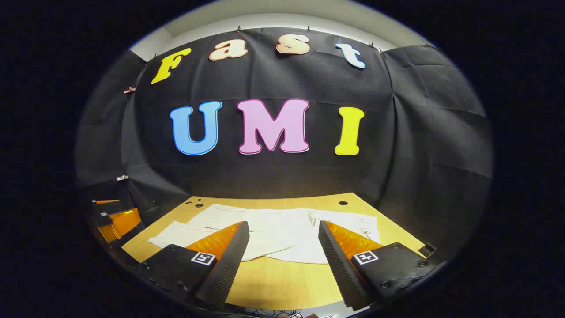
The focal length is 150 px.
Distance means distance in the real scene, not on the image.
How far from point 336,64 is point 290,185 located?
850 millimetres

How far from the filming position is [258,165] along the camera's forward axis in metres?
0.753

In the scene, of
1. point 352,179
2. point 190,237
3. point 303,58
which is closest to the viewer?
point 190,237

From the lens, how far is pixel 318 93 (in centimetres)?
63.1

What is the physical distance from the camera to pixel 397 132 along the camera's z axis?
2.372ft

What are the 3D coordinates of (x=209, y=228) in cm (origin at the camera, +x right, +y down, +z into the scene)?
(-33.3, 33.3, 50.6)

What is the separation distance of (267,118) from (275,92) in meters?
0.156

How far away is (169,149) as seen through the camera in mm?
618

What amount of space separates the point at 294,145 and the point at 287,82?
369mm

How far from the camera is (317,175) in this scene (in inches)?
31.57

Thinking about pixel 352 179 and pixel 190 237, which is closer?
pixel 190 237

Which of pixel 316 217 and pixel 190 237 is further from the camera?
pixel 316 217

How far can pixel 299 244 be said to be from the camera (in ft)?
1.364

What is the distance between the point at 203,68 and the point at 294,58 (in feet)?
1.650

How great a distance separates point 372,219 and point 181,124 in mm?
1073

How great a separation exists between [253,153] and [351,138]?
552 mm

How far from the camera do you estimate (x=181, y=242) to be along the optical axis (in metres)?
0.360

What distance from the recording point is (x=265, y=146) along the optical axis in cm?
71.9

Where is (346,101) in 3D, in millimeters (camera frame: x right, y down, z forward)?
(348, -378, 654)

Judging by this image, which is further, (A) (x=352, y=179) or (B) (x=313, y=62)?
(A) (x=352, y=179)

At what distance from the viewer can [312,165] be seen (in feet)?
2.547

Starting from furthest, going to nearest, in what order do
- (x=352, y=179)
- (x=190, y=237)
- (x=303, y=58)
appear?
1. (x=352, y=179)
2. (x=303, y=58)
3. (x=190, y=237)

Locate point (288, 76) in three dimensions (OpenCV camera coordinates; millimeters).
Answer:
(28, -488, 587)
